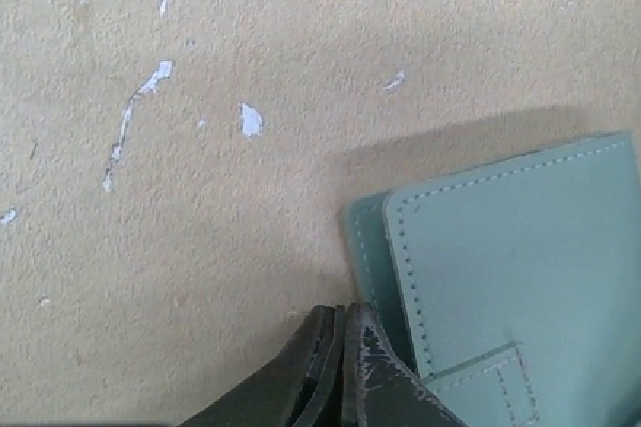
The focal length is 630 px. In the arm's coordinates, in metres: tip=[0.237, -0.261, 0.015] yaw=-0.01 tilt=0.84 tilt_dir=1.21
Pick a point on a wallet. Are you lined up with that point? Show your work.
Wallet: at (498, 249)
Spot straight below the gripper: (337, 313)
Gap right in the picture ≈ 0.032 m
Gap up in the picture ≈ 0.016 m
Picture right, in the arm's axes = (cos(yaw), sin(yaw)) = (cos(-0.01), sin(-0.01)) = (1.000, -0.010)
Picture up, in the arm's axes = (-sin(yaw), cos(yaw)) = (0.010, 1.000)
Move = gap right × picture right + gap up × picture up = 0.032 × (1.000, -0.010) + 0.016 × (0.010, 1.000) = (0.032, 0.016) m
Goal = tip + move = (0.237, -0.261) + (0.032, 0.016) = (0.269, -0.245) m
Distance to move = √(0.032² + 0.016²) = 0.036 m
Lined up (within 0.02 m)? 0.036 ≥ 0.02, so no
